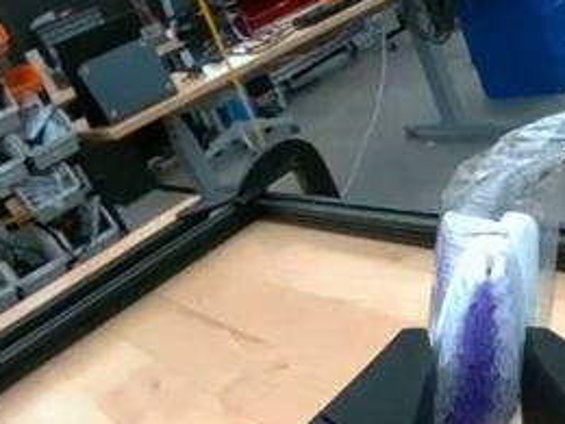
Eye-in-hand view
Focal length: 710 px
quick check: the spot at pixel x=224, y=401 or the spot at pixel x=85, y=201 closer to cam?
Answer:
the spot at pixel x=224, y=401
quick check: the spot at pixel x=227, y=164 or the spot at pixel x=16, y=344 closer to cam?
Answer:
the spot at pixel x=16, y=344
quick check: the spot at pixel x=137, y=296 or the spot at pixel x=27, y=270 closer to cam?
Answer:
the spot at pixel x=137, y=296
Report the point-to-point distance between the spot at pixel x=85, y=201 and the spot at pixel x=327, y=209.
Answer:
approximately 179.8 cm
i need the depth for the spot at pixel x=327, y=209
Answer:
approximately 56.5 cm
